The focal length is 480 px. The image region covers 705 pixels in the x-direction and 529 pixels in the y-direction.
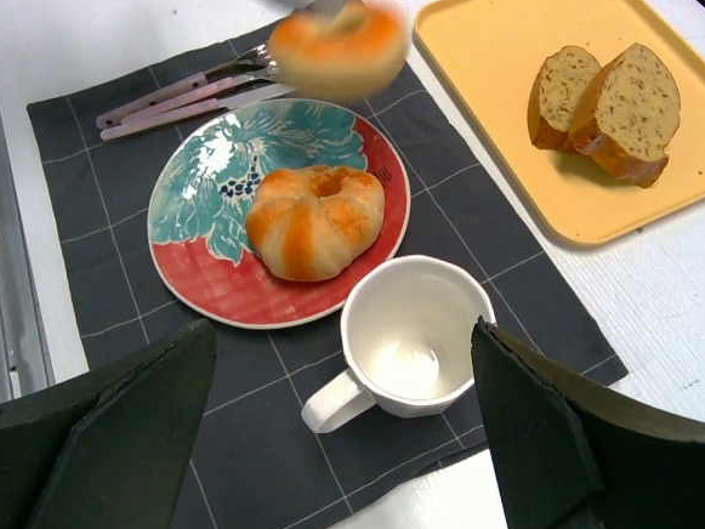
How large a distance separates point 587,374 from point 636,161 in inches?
6.88

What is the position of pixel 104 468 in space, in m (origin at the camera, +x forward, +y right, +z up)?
(0.076, -0.040, -0.033)

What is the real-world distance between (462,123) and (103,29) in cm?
41.2

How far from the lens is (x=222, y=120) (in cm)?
43.5

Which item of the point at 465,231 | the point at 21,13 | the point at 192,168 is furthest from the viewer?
the point at 21,13

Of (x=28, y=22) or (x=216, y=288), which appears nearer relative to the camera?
(x=216, y=288)

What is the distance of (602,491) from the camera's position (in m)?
0.077

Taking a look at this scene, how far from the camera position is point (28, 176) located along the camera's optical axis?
1.515 ft

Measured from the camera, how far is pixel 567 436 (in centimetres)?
8.9

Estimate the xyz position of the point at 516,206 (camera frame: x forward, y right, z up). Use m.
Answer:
(0.403, 0.140, 0.049)

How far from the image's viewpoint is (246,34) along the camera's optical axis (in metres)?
0.513

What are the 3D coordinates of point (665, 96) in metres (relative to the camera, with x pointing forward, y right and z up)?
(0.397, 0.266, 0.143)

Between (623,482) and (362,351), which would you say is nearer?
(623,482)

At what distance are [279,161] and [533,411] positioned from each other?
1.188 feet

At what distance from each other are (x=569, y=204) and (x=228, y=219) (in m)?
0.290

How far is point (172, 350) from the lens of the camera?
11.1 cm

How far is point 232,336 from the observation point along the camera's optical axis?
0.370 metres

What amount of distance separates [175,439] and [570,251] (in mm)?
352

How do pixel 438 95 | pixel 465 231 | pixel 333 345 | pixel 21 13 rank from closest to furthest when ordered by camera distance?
pixel 333 345
pixel 465 231
pixel 438 95
pixel 21 13

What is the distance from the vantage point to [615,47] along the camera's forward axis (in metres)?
0.464

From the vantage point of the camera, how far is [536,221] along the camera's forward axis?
396 millimetres

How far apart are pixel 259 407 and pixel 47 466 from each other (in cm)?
29.9
